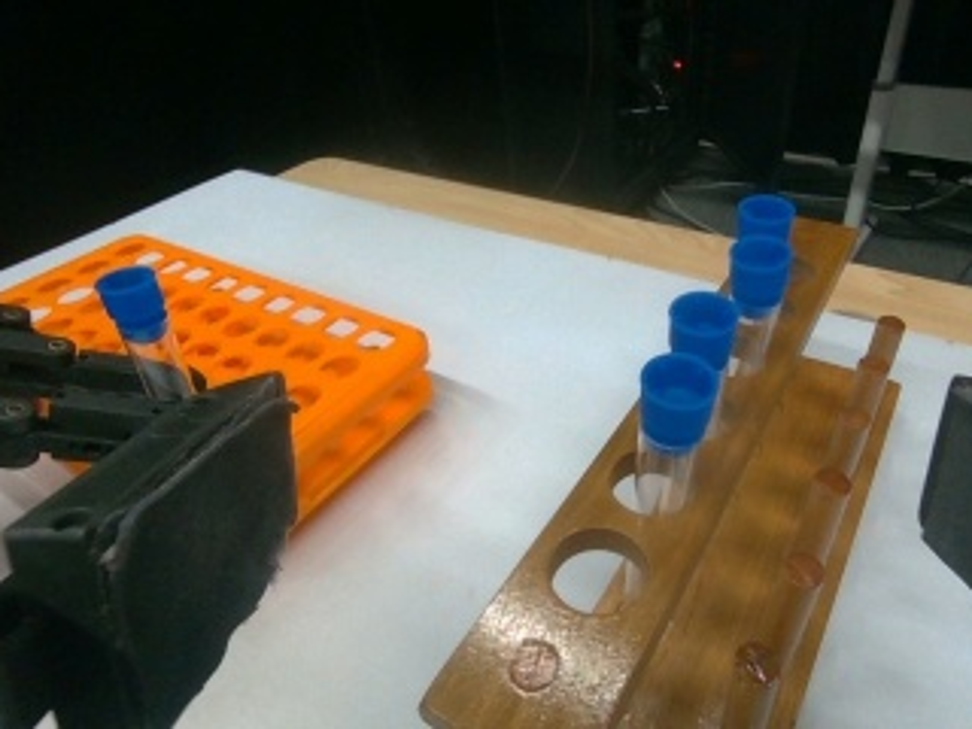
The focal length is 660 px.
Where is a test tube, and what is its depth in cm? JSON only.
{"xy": [132, 296], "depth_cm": 18.6}
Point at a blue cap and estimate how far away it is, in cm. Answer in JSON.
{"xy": [675, 378], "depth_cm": 14.3}
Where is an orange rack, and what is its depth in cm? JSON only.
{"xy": [253, 323], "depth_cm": 31.8}
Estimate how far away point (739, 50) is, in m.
1.720
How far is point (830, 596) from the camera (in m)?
0.217
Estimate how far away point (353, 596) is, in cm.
24.6
